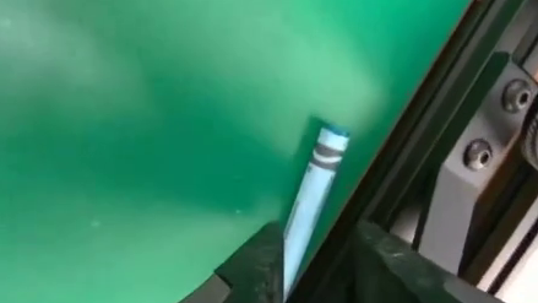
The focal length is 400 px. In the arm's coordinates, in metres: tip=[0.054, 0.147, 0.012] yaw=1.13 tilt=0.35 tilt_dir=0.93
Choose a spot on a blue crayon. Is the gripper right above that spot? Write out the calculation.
Blue crayon: pixel (333, 138)
Going straight down, the gripper lands at: (305, 216)
Gap right in the image ≈ 0.010 m
Gap up in the image ≈ 0.023 m
Image right, in the arm's axes = (cos(yaw), sin(yaw)) = (cos(1.13), sin(1.13)) = (0.427, 0.904)
Image up, in the arm's axes = (-sin(yaw), cos(yaw)) = (-0.904, 0.427)
Move = gap right * image right + gap up * image up = 0.010 * (0.427, 0.904) + 0.023 * (-0.904, 0.427) = (-0.017, 0.019) m
Target = tip + move = (0.054, 0.147) + (-0.017, 0.019) = (0.037, 0.166) m
Length of the move = sqrt((-0.017)^2 + 0.019^2) = 0.025 m
Lined up (within 0.02 m)? 0.025 >= 0.02, so no
